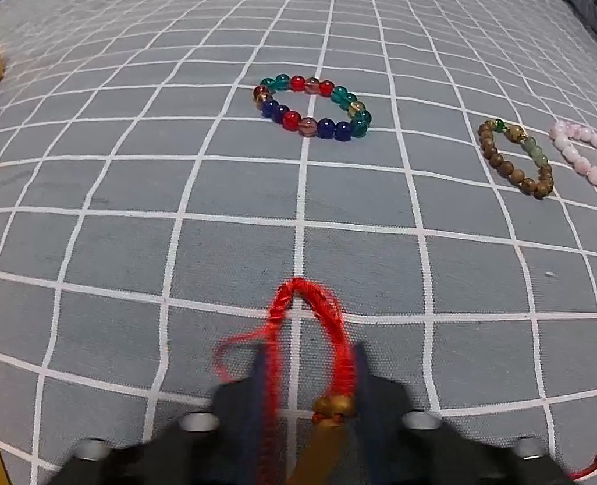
1. For this image, determine the depth of the surface at column 294, row 326. Give it in centimetres.
12.1
2. Depth to the surface at column 543, row 170, please. Give it in centimetres.
17.7
3. How far back from the lens is the surface at column 295, row 108, in centimetres?
19.5
4. Please determine how far apart the surface at column 93, row 52 and the surface at column 295, row 108 are. Give it in centimetres.
22.1
5. How far do you reckon the surface at column 543, row 170 is from the surface at column 426, row 321, in centimetres?
13.7
6. need distance the surface at column 444, row 291 to the surface at column 445, row 265
Give it in centimetres.
1.3
7. How much distance separates the camera from the surface at column 426, row 321, in centimetres?
12.3
8. Would you say the surface at column 444, row 291 lies more than 20 cm from where the camera is?
No.
